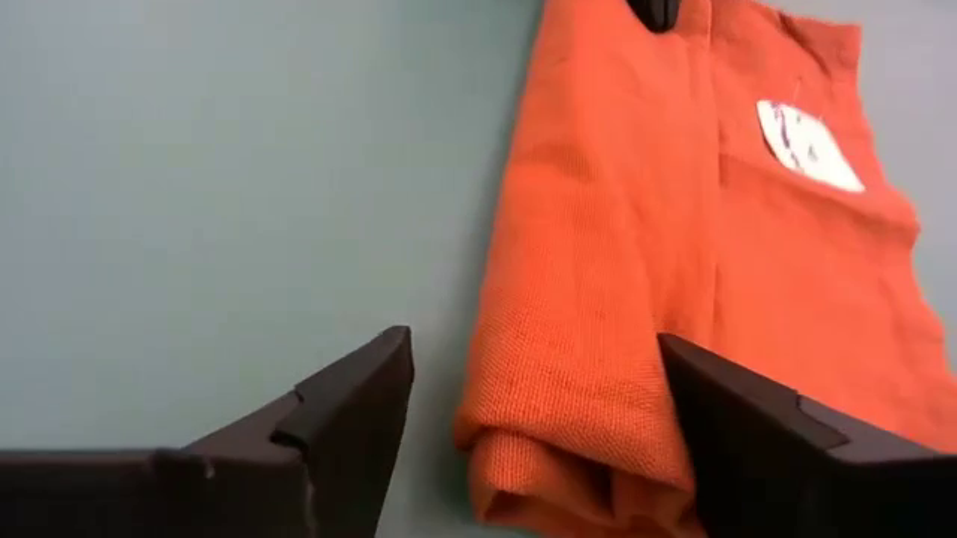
Need the vertical delta between the gripper's pointing axis and the cloth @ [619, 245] in gripper coordinates. [mm]
22 up
How much left-right adjustment before the fingers are lined up with the cloth? [mm]
20 right
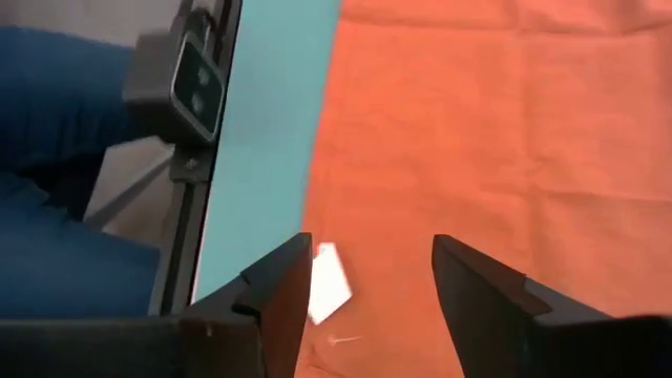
Need the vertical delta between the gripper's pointing axis and the cloth @ [494, 143] in gripper coordinates. [mm]
13 up
How much left-right adjustment before the fingers are lined up with the small white tag? [mm]
16 left
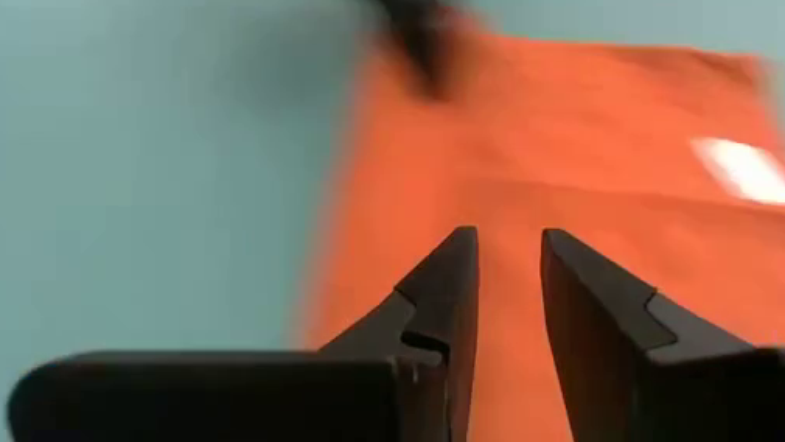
How much left-right adjustment before the fingers are lined up with the small white tag @ [745, 168]? [mm]
163 right
